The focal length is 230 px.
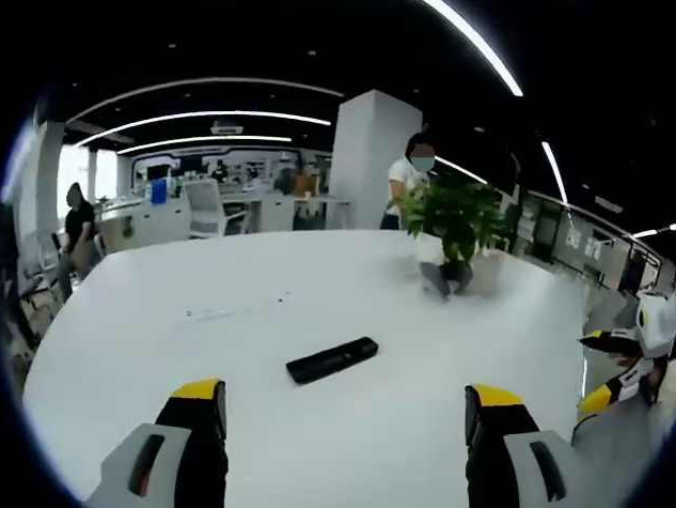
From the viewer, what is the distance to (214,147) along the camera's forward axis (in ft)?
13.645

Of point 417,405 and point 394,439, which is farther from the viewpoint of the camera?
point 417,405

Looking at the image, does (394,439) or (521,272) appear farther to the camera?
(521,272)

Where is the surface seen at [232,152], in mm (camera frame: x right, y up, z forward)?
(-2396, 2325, 4351)

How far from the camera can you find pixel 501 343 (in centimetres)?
36.0

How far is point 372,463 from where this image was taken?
0.161 metres

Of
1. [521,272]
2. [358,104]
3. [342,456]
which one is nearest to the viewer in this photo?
[342,456]

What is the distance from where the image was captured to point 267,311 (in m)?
0.427

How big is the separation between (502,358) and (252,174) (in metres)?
5.206

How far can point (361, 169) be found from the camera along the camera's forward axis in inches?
108.20

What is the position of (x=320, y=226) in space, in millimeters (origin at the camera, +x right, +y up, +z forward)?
(-262, 425, 3444)

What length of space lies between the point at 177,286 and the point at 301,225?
2.912m

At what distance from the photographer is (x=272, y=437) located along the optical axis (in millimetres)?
184

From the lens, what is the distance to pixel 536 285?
27.85 inches

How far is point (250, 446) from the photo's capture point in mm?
166

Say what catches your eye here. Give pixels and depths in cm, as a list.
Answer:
- person (398,172): 140.4 cm
- white worktop (263,319): 40.1 cm
- potted plant (457,220): 57.3 cm
- black remote control (332,360): 30.6 cm

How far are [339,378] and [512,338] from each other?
1.333ft

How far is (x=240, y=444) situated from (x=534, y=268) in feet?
4.916
